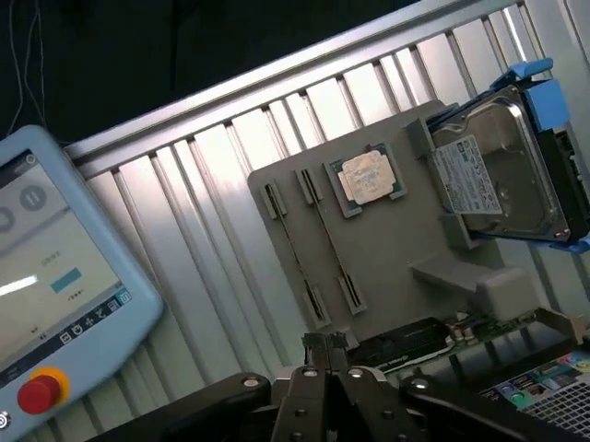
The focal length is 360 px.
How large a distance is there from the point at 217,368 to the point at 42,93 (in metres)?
1.22

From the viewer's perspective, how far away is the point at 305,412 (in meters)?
0.08

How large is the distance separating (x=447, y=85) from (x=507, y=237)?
0.568ft

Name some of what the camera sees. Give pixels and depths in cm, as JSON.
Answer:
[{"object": "teach pendant", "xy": [56, 277], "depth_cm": 32.4}]

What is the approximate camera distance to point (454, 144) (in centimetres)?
28.9

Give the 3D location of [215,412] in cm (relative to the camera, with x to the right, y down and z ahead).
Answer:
(-1.9, 4.6, 8.8)

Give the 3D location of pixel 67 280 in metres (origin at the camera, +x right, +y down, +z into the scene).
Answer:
(-0.204, 0.050, 0.324)

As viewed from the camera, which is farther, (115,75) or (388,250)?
(115,75)

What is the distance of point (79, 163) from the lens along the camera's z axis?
355mm

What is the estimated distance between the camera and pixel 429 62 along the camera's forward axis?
0.36 m

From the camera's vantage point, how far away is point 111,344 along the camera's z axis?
32.1 cm

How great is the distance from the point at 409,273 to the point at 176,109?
281 millimetres

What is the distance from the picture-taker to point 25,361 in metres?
0.32

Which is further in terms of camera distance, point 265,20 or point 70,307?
point 265,20

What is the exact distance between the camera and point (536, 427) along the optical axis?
7.8cm

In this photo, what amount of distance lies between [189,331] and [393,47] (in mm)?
349

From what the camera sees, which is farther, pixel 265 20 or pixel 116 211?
pixel 265 20

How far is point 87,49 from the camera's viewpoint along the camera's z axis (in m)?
1.14
